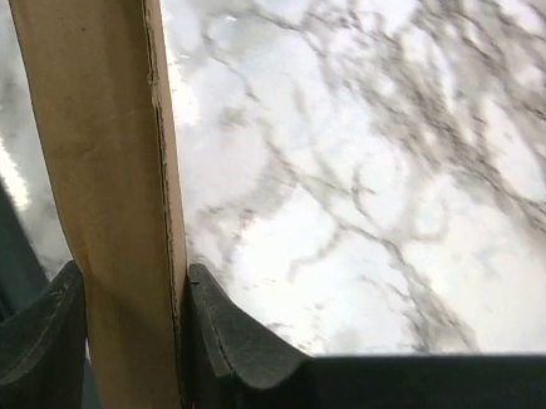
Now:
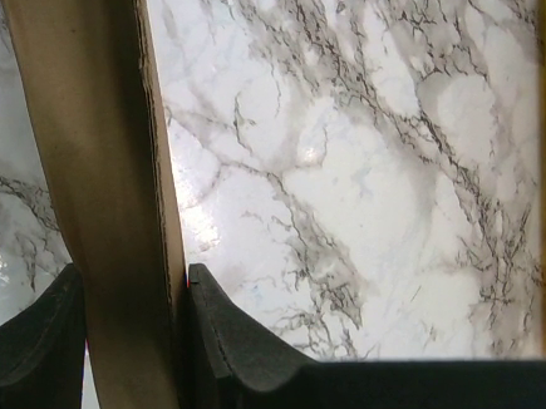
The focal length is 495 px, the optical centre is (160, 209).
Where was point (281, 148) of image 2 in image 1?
[400, 219]
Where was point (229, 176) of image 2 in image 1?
[346, 239]
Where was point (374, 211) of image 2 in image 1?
[502, 295]
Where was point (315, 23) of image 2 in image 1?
[434, 108]
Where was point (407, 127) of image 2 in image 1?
[536, 211]
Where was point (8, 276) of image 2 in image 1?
hidden
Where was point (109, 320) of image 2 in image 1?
moved
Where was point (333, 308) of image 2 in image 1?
hidden
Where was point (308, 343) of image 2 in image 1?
out of view
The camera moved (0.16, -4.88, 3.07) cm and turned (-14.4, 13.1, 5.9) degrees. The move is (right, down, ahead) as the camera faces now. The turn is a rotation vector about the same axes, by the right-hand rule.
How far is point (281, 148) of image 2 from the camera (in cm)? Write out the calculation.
Match in image 1: (400, 219)
Lens distortion: small
With the camera's turn undone = (400, 219) rotated by (14.4, -13.1, -5.9) degrees = (271, 78)
Disparity in y = 78 - 148 = -70 px
Pixels from centre = 78 - 209 = -131 px
Depth = (focal length * move down - pixels from centre * move ahead) / disparity = (495 * (-4.88) - (-131) * 3.07) / (-70) = (-2415.6 - (-402.17)) / (-70) = -2013.43 / (-70) = 28.8 cm
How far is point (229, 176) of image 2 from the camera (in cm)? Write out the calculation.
Match in image 1: (346, 239)
Lens distortion: small
With the camera's turn undone = (346, 239) rotated by (14.4, -13.1, -5.9) degrees = (223, 102)
Disparity in y = 102 - 176 = -74 px
Pixels from centre = 102 - 209 = -107 px
Depth = (focal length * move down - pixels from centre * move ahead) / disparity = (495 * (-4.88) - (-107) * 3.07) / (-74) = (-2415.6 - (-328.49)) / (-74) = -2087.11 / (-74) = 28.2 cm
